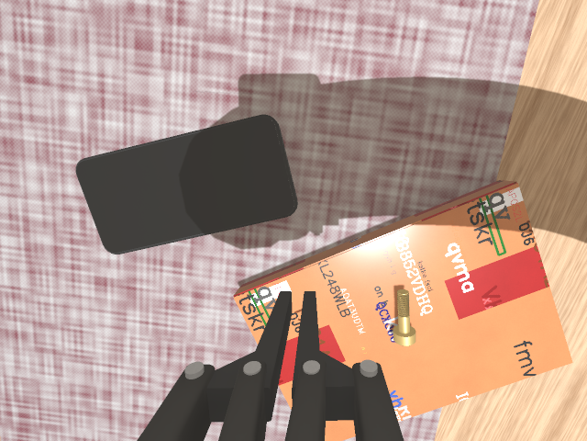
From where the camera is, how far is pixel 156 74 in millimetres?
206

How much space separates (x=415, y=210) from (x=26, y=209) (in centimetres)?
29.2

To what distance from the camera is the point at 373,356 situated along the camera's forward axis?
0.200m

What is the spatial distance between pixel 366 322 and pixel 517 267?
110 mm

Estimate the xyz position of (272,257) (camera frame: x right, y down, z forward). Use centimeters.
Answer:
(-1.4, 2.8, 21.9)

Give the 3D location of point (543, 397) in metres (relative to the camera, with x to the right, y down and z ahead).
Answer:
(0.208, 0.147, 0.210)

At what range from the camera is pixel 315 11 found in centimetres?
18.4

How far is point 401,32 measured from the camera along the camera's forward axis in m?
0.178

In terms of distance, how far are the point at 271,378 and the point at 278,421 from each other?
214mm

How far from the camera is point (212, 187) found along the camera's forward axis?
20.7 cm

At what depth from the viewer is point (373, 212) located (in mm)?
202

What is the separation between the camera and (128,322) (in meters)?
0.245

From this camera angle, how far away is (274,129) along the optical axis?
193 mm

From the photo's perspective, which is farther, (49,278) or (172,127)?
(49,278)

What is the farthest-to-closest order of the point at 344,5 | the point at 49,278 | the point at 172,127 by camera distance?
the point at 49,278 > the point at 172,127 > the point at 344,5

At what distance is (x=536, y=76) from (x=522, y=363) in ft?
0.661

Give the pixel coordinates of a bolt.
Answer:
[404, 328]

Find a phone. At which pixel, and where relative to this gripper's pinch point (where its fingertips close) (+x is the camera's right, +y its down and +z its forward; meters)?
[189,185], offset (-0.074, -0.061, 0.085)

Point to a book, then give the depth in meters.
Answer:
(454,303), 0.185 meters

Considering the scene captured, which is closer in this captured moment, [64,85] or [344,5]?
[344,5]
